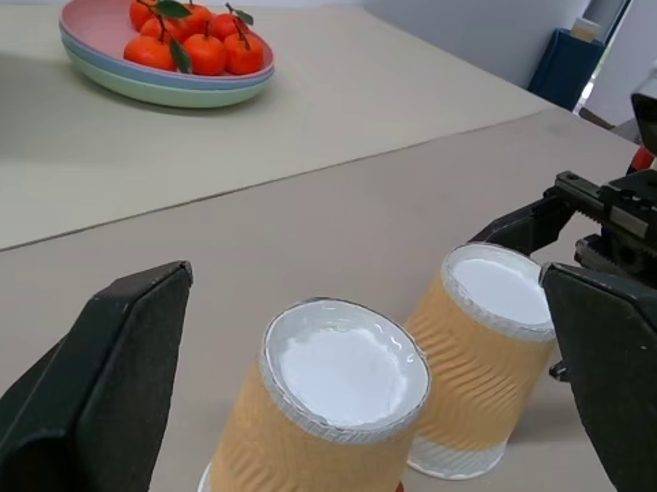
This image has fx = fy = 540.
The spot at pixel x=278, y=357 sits 158 millimeters from the camera.
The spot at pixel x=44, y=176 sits 335 millimeters from the camera.
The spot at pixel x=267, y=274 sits 308 millimeters from the camera.
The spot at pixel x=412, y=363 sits 168 millimeters from the camera.
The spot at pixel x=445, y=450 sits 229 millimeters from the camera.
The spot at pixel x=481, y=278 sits 220 millimeters from the camera.
